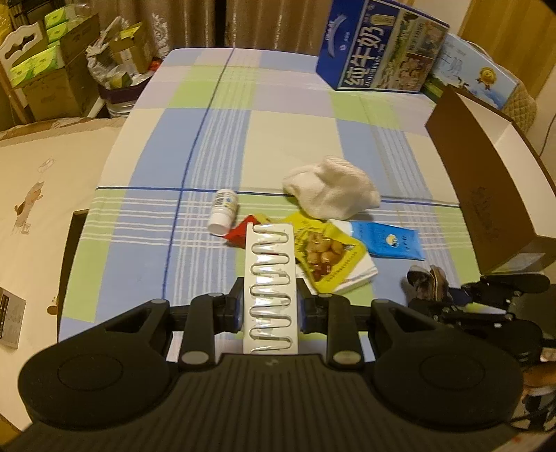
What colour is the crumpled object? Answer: It is white.
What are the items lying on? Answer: They are on a table with a checked pastel cloth.
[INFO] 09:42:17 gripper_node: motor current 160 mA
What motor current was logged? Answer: 160 mA
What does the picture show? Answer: A black robot gripper is held over a group of small items, including a crumpled white object and colourful packets, with boxes around the edges.
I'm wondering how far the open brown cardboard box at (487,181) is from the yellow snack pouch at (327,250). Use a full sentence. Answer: The vector from the yellow snack pouch at (327,250) to the open brown cardboard box at (487,181) has a length of 29 cm.
